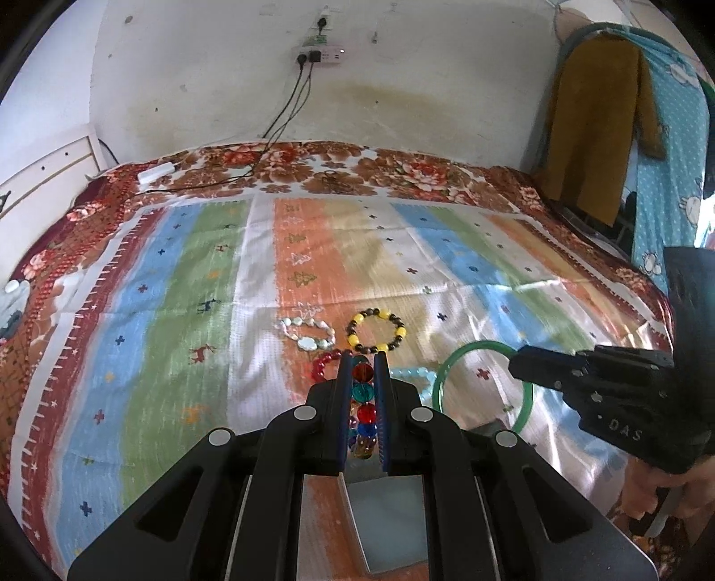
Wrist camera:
**Question:** Does the photo show an open tin box? Return a boolean.
**Answer:** True

